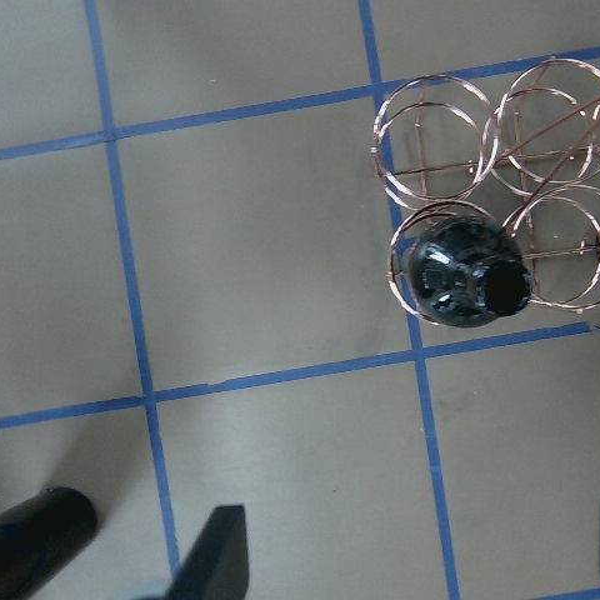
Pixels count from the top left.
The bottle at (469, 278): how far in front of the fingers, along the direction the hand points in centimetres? Approximately 13.0 centimeters.
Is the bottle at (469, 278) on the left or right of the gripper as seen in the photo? Right.
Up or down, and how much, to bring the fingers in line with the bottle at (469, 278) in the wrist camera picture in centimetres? 5.4 centimeters up.
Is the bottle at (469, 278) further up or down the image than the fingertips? Up.
